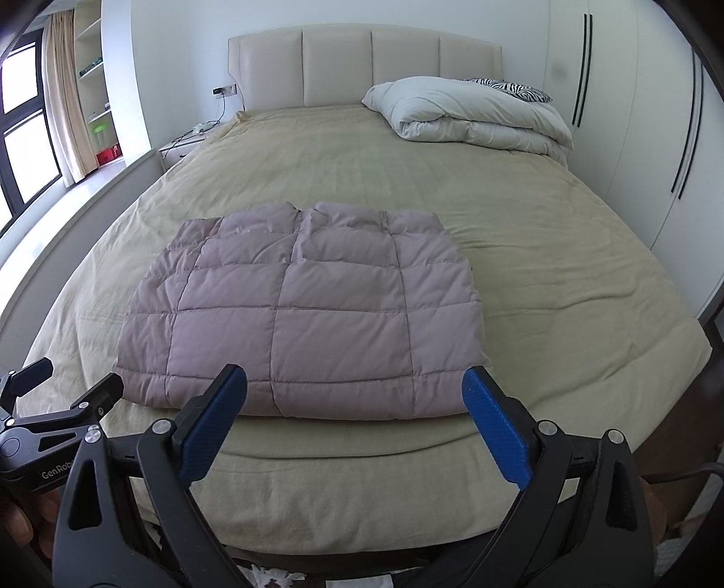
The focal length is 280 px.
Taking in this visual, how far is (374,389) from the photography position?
253mm

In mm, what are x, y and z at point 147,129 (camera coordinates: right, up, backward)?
(-1467, 1147, -1318)

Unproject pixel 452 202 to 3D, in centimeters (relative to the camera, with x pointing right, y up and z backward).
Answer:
(22.8, 20.6, -60.3)

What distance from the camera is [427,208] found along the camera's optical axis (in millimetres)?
581

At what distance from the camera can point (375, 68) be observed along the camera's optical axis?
1339mm

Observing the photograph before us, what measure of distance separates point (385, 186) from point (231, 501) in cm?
68.9

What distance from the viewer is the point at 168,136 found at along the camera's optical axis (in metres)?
1.547

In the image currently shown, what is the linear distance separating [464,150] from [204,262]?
3.163ft

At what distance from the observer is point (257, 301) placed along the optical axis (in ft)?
0.942

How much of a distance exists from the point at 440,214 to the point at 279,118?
1.288 meters

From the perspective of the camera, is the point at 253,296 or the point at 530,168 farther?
the point at 530,168

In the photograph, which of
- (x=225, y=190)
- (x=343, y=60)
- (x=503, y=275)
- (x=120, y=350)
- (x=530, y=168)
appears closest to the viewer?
(x=120, y=350)

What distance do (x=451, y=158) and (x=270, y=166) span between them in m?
0.589

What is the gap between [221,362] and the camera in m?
0.250

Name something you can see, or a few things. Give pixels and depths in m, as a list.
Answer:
- zebra-print pillow [508,88]: 0.940 m

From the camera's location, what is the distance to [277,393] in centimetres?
24.4

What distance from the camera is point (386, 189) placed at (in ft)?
2.128

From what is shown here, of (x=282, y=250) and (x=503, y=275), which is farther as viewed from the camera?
(x=503, y=275)
